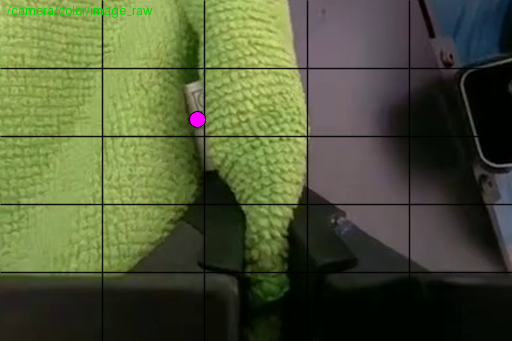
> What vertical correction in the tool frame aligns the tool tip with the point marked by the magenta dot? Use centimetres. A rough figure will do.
up 2 cm
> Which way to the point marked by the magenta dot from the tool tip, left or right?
left
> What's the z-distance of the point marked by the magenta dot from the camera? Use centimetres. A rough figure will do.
around 10 cm
